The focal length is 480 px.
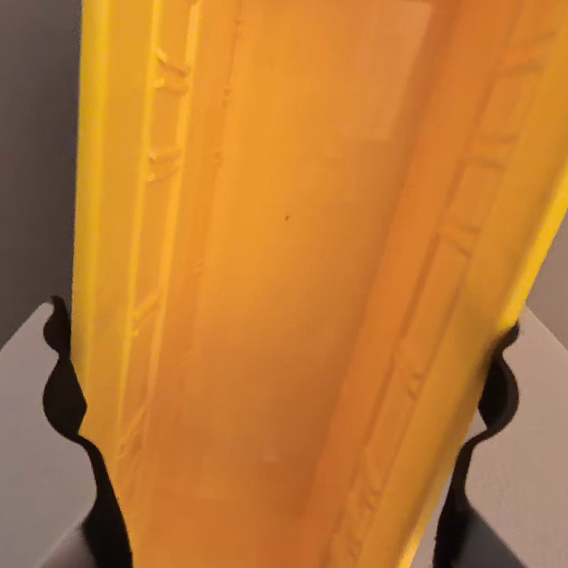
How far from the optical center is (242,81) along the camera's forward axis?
0.625 feet

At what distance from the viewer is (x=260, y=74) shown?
0.19 meters

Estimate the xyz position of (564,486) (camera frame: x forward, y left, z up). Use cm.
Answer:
(7.0, -4.3, -3.1)

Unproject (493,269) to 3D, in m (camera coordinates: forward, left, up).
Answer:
(0.118, -0.052, 0.003)

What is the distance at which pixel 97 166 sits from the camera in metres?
0.11

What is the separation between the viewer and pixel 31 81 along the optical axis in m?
0.27

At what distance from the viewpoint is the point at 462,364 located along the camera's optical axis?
123mm

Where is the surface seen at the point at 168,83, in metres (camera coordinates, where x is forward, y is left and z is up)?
(0.136, 0.031, 0.054)

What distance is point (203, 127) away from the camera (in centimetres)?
17.1

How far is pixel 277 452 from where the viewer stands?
0.793ft

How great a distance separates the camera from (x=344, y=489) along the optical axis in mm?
192

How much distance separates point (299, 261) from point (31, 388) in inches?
5.32

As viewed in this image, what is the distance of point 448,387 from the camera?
12.6 cm

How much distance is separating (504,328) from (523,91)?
2.40 inches
